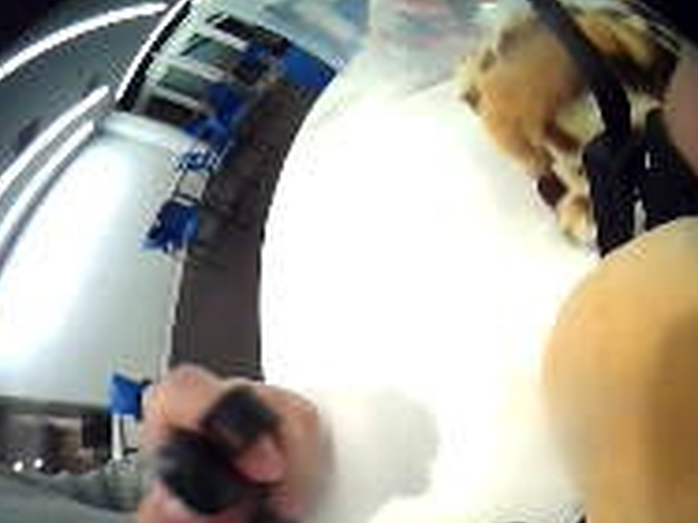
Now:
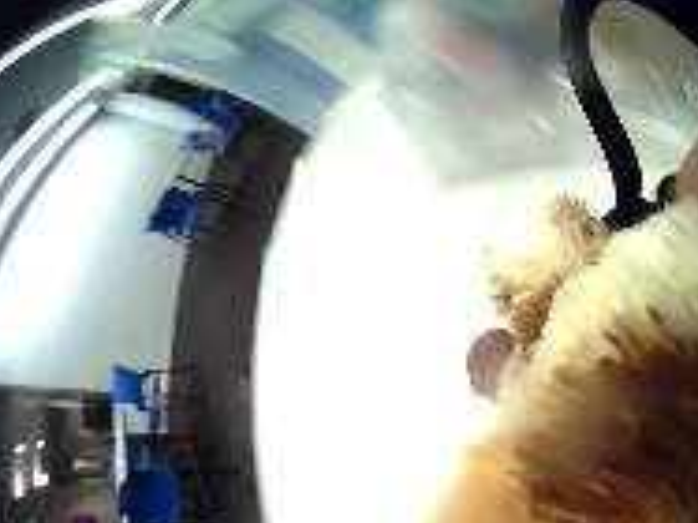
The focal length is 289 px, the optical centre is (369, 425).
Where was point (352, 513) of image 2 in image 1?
[361, 289]
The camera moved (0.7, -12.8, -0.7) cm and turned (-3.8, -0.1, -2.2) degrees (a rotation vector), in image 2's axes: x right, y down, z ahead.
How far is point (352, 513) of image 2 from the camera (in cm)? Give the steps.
Same point in image 1: (361, 289)
Lens distortion: too large to triangulate
Estimated depth ≈ 14.7 cm
